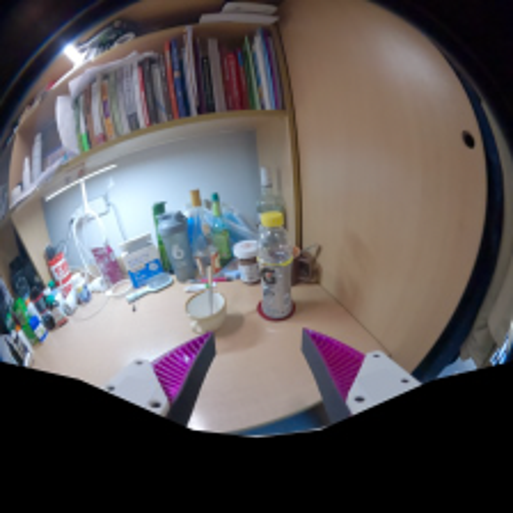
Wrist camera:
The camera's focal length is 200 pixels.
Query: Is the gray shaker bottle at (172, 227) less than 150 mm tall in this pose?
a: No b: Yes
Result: a: No
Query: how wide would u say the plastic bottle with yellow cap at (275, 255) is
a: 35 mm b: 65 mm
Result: b: 65 mm
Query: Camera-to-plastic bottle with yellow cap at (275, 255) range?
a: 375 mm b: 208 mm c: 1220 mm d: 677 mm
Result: a: 375 mm
